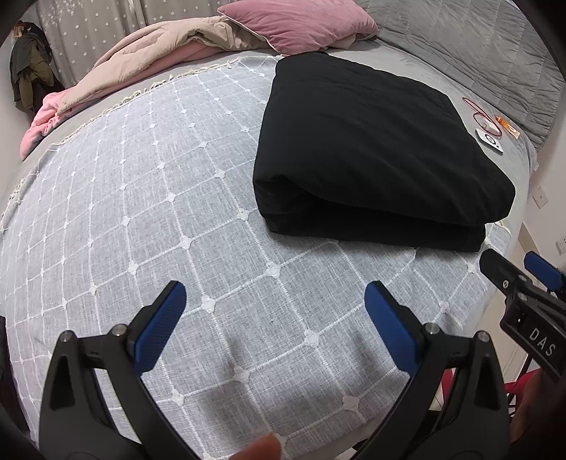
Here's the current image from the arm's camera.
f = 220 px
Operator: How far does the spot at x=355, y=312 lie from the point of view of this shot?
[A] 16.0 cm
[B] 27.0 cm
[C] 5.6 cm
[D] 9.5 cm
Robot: [A] 16.0 cm
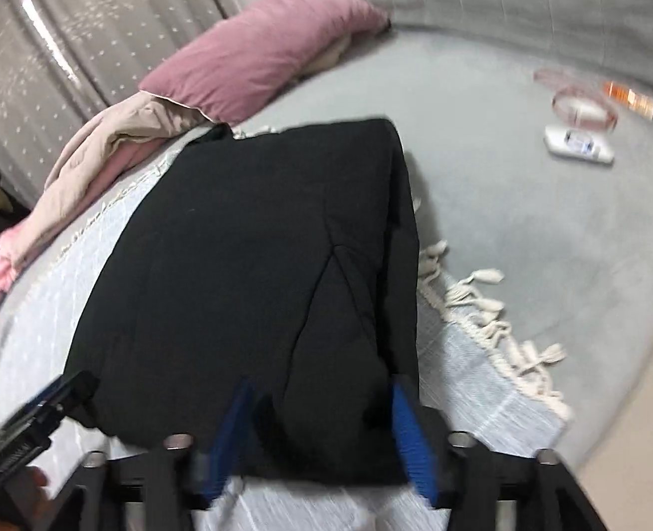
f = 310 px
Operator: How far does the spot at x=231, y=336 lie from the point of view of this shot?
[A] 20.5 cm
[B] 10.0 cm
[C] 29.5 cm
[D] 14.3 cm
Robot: [D] 14.3 cm
